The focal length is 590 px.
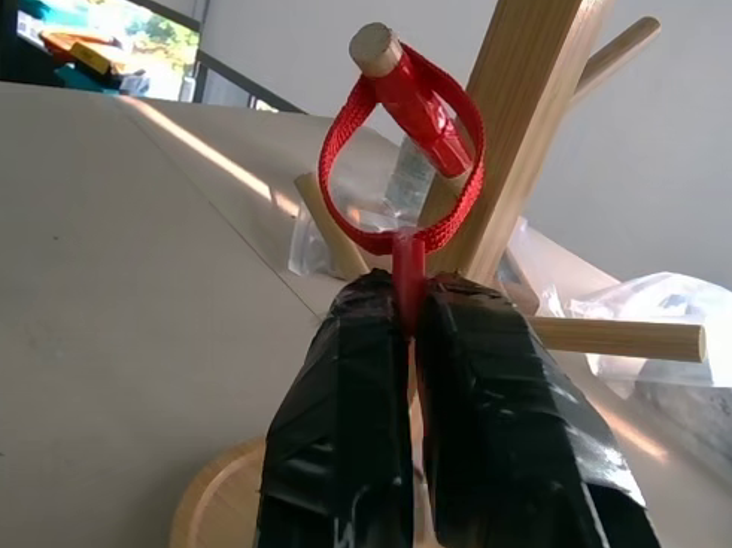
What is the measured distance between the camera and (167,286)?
36.2 cm

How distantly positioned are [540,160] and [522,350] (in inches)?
3.79

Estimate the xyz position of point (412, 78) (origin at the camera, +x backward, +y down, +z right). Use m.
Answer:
(-0.103, -0.035, 0.008)

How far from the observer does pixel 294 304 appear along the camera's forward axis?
0.39 m

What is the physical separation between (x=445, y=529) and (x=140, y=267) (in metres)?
0.34

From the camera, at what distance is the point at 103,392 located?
27.1cm

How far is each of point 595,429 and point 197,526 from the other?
0.19m

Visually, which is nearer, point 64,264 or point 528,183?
point 528,183

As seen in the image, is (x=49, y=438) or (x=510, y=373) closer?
(x=510, y=373)

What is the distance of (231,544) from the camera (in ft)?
0.72

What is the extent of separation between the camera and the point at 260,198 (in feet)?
1.73

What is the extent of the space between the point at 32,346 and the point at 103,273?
79 millimetres

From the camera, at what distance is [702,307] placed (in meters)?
0.49

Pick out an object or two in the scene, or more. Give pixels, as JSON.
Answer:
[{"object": "red keychain", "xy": [407, 158]}]

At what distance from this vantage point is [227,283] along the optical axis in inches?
15.25

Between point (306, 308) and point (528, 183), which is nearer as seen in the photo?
point (528, 183)

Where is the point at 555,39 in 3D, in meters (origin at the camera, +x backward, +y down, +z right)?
(-0.132, -0.053, 0.043)

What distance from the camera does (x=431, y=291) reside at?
88mm
